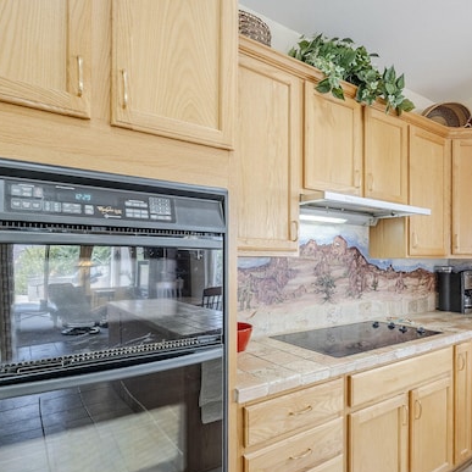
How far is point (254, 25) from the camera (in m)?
1.650
